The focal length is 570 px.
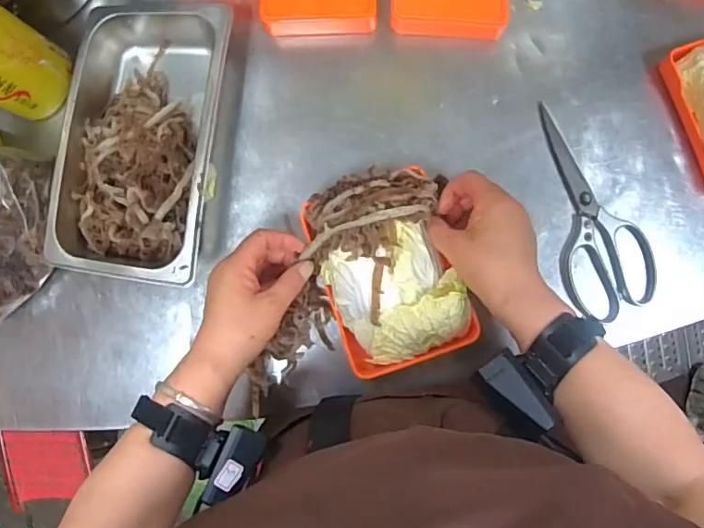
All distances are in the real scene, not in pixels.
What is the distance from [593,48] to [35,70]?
57.1 cm

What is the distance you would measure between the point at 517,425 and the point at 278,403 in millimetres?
231

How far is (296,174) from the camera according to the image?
21.15 inches

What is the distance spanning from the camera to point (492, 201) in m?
0.445

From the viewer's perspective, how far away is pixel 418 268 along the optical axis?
479 mm

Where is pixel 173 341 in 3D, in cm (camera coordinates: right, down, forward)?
(-17.4, 7.9, 53.8)

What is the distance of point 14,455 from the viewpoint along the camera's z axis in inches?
40.57

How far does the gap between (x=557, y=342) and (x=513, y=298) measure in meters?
0.049

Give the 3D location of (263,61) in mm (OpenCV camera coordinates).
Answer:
(-91, -204, 550)

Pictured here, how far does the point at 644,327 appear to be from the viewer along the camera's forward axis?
511mm

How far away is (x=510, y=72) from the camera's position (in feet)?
1.745

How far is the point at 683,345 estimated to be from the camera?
128.5 centimetres

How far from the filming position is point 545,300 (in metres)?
0.421

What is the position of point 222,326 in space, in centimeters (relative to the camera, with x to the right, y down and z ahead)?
(-9.9, 4.9, 42.9)

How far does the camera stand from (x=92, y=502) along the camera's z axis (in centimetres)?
34.2
